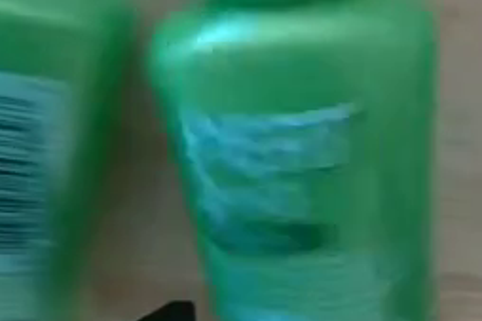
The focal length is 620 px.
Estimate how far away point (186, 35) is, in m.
0.080
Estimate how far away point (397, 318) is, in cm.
10.3
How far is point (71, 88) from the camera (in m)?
0.085
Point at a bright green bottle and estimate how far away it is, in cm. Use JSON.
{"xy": [291, 67], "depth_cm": 7.9}
